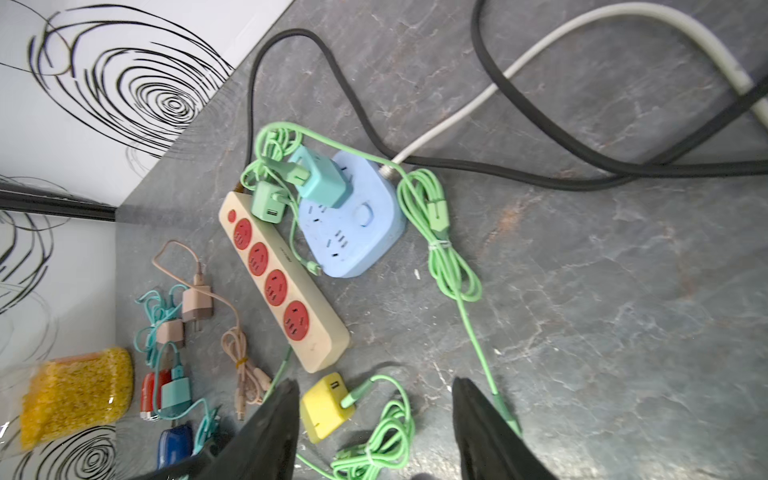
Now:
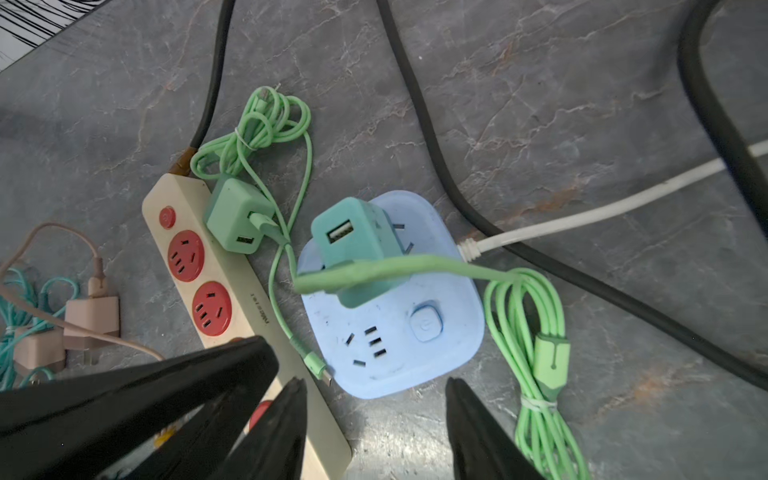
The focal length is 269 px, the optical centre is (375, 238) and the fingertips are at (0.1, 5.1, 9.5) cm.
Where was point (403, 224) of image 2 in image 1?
[345, 167]
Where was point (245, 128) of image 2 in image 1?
[267, 151]
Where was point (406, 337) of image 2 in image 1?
[355, 228]
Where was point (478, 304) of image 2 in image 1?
[388, 193]
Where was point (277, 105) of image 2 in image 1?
[282, 133]
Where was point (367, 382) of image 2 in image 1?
[340, 264]
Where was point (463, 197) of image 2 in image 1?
[386, 146]
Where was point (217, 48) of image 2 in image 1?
[248, 115]
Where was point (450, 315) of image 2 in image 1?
[375, 205]
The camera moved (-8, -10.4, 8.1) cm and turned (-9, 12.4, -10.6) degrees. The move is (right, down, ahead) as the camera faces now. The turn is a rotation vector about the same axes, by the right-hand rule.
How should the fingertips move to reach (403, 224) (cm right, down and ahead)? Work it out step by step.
Same point in image 1: (345, 167)
Lens distortion: small
Corrected for the turn = (345, 167) rotated by (9, -12.4, 10.6) degrees = (300, 104)
Shift in y = 104 - 224 = -120 px
Pixels from centre = 104 - 238 = -134 px
Depth = (focal length * move down - pixels from centre * move ahead) / shift = (269 * (-10.4) - (-134) * 8.1) / (-120) = (-2797.6 - (-1085.4)) / (-120) = -1712.2 / (-120) = 14.3 cm
Right of the camera = (x - centre x) * depth / focal length = (403 - 375) * 14.3 / 269 = 1.5 cm
Down from the camera = (y - centre y) * depth / focal length = (224 - 238) * 14.3 / 269 = -0.7 cm
Offset = (right, down, depth) - fingertips = (1.5, -0.7, 14.3) - (0.1, 5.1, 9.5) = (1.4, -5.8, 4.8) cm
Would the fingertips close on that exact spot? no
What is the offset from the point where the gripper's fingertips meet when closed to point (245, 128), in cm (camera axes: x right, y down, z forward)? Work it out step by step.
Same point in image 1: (267, 151)
Lens distortion: small
Corrected for the turn = (267, 151) rotated by (9, -12.4, 10.6) degrees = (207, 58)
Shift in y = 58 - 128 = -70 px
Pixels from centre = 58 - 238 = -180 px
Depth = (focal length * move down - pixels from centre * move ahead) / shift = (269 * (-10.4) - (-180) * 8.1) / (-70) = (-2797.6 - (-1458)) / (-70) = -1339.6 / (-70) = 19.1 cm
Right of the camera: about -9.2 cm
Down from the camera: about -7.3 cm
Offset = (right, down, depth) - fingertips = (-9.2, -7.3, 19.1) - (0.1, 5.1, 9.5) = (-9.3, -12.4, 9.6) cm
Would the fingertips close on that exact spot? no
